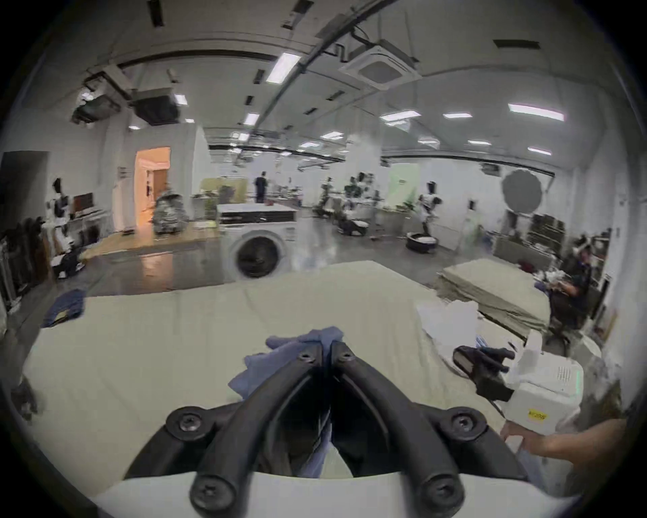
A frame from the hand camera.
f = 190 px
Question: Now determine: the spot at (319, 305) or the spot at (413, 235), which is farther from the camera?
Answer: spot at (413, 235)

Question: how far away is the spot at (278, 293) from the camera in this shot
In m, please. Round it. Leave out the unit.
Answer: 0.8

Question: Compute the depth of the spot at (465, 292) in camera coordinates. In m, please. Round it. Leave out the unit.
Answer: 1.4

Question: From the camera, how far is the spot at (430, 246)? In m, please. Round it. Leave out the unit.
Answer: 3.7

